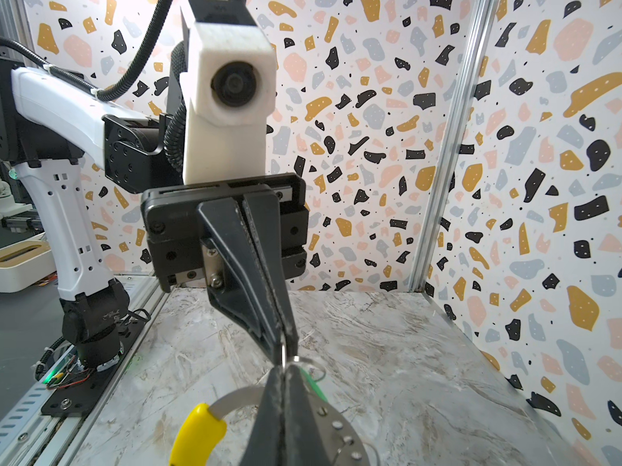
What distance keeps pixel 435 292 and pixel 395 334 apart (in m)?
0.242

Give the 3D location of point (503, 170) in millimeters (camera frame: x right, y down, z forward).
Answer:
(405, -126, 603)

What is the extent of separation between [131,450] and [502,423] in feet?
1.878

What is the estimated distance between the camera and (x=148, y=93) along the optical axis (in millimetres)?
605

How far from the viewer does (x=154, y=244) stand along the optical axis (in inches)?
5.42

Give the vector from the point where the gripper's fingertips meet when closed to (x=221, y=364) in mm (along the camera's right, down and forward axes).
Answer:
(-163, 186, 393)

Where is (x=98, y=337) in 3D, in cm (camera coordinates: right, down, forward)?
(-36.2, 16.7, 41.1)

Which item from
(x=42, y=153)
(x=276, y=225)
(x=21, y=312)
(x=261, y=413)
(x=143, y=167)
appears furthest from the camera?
(x=21, y=312)

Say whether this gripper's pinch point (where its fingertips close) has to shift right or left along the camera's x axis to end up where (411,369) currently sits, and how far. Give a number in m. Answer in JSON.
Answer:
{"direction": "right", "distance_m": 0.205}

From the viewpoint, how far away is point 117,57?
56.3 centimetres

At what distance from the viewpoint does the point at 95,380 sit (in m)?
0.409

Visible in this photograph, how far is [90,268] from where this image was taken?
1.250ft

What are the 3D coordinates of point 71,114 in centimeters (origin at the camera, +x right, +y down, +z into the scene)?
(-24.9, -11.5, 24.6)

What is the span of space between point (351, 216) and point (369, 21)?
17.85 inches

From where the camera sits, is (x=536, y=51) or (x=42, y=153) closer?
(x=42, y=153)

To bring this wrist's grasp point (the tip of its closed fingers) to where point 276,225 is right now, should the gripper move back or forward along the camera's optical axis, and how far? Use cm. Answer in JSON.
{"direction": "forward", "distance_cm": 4.3}

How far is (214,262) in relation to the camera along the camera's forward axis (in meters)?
0.144

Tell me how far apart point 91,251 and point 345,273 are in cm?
64.9

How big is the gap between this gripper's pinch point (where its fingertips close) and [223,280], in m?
0.071

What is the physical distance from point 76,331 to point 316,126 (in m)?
0.645

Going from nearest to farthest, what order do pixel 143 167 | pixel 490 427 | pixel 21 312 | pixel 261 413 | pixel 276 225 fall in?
pixel 261 413 → pixel 276 225 → pixel 143 167 → pixel 490 427 → pixel 21 312

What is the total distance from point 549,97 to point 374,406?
60.2 cm

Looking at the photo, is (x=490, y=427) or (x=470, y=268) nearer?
(x=490, y=427)

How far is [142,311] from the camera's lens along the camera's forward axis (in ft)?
1.832

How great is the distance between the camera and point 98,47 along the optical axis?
55.2 centimetres

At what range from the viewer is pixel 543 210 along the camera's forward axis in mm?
523

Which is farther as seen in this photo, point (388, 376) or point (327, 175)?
point (327, 175)
